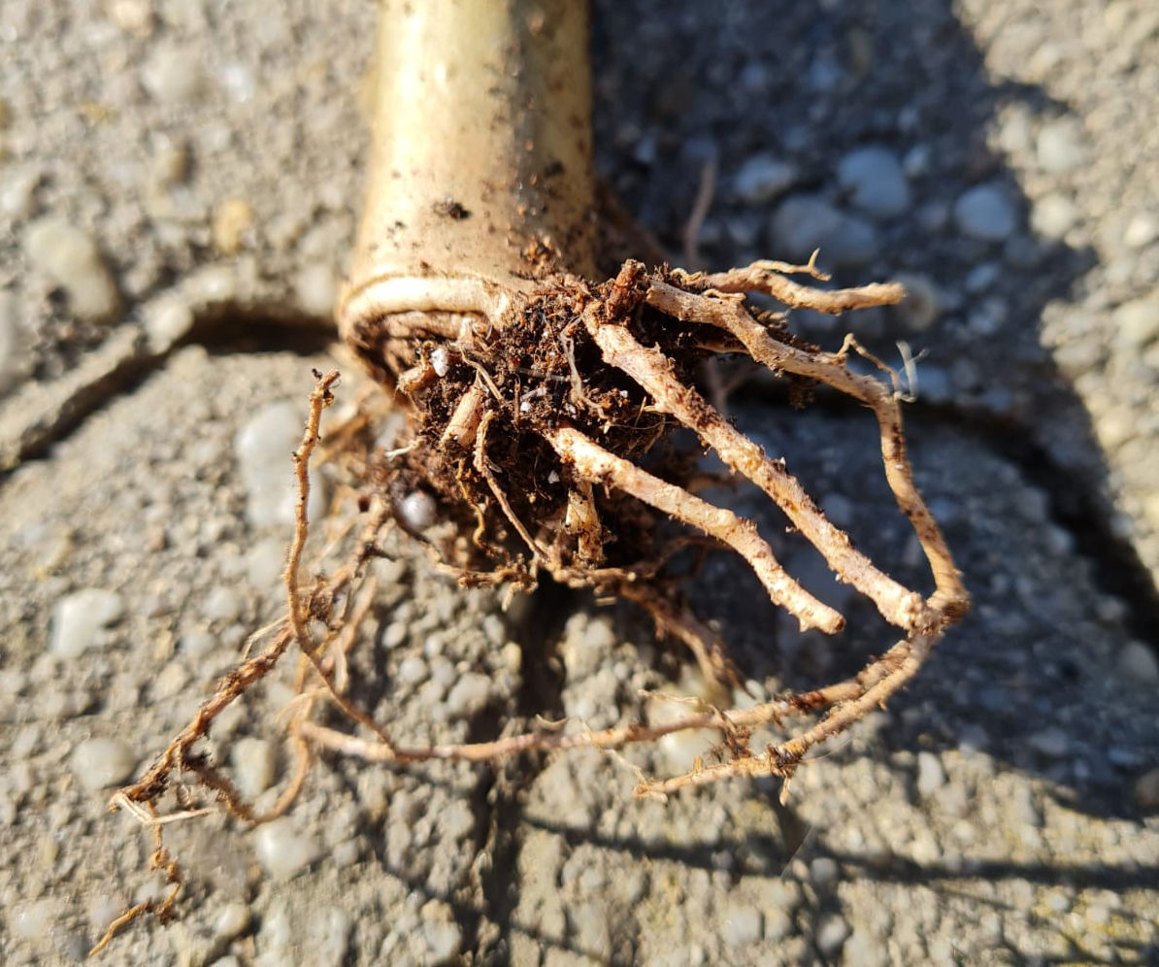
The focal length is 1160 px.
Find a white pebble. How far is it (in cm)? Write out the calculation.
Position in the image: (274, 466)
Opposite edges: (268, 406), (280, 526)
Size in the image = √((280 − 268)² + (526 − 406)²) = 121 px
Real size ≈ 1.6 cm
Distance from the camera = focal length × real size / size in the image = 1160 × 1.6 / 121 = 15.3 cm
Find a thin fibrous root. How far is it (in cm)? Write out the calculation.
Position in the image: (756, 470)
Opposite edges: (586, 315), (920, 620)
Size in the image = √((920 − 586)² + (620 − 315)²) = 452 px
Real size ≈ 4.8 cm
Distance from the camera = focal length × real size / size in the image = 1160 × 4.8 / 452 = 12.3 cm
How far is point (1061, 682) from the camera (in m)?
0.16
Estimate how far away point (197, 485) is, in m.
0.15
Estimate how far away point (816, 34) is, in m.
0.18
